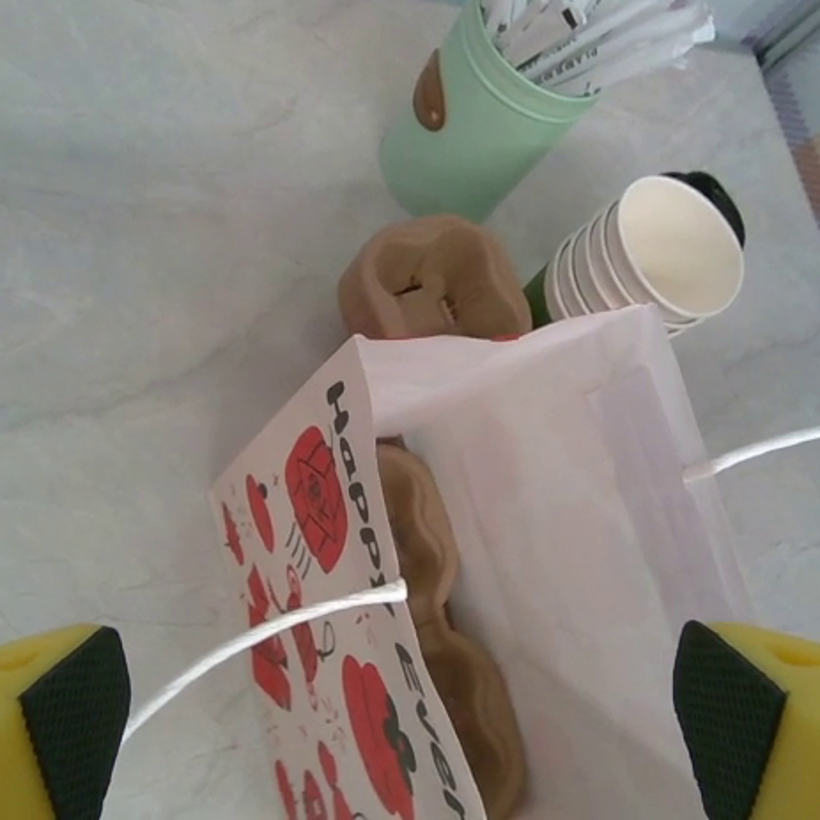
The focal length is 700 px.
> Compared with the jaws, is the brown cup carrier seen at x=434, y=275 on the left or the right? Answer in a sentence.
The lateral correction needed for the brown cup carrier seen at x=434, y=275 is to the right.
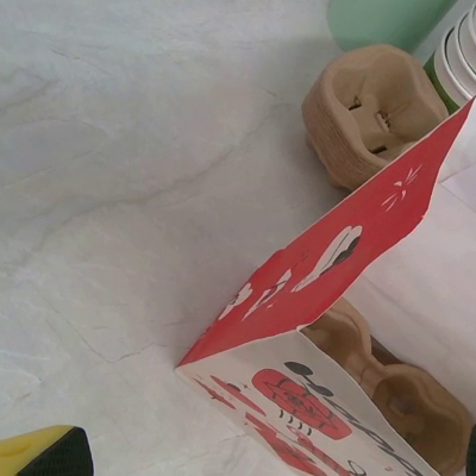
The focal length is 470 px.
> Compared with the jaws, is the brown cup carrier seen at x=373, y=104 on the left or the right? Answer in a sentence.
The lateral correction needed for the brown cup carrier seen at x=373, y=104 is to the right.
